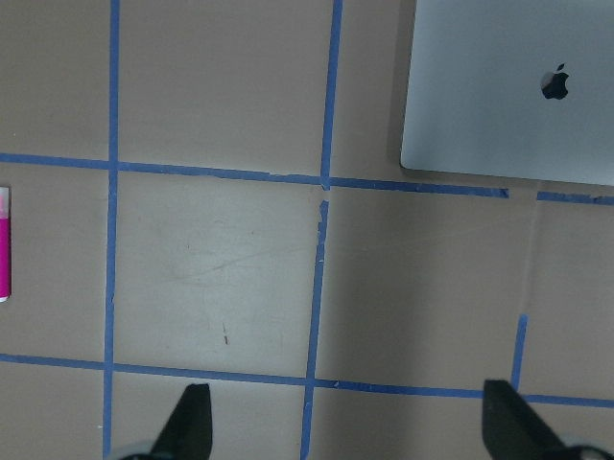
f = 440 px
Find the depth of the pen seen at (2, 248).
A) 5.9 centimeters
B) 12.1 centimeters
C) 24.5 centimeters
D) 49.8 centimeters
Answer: D
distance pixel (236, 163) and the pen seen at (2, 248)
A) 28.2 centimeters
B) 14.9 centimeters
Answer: A
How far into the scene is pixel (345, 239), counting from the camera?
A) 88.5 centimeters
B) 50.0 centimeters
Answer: B
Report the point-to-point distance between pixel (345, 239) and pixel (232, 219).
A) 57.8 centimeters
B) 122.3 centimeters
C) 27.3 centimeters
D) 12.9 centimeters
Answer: D
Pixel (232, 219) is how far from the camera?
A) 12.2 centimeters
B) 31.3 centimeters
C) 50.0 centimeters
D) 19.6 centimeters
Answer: C
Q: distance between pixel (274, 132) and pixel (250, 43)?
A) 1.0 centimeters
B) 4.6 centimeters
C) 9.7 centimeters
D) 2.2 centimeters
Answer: C
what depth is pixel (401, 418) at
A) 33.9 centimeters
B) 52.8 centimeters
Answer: B
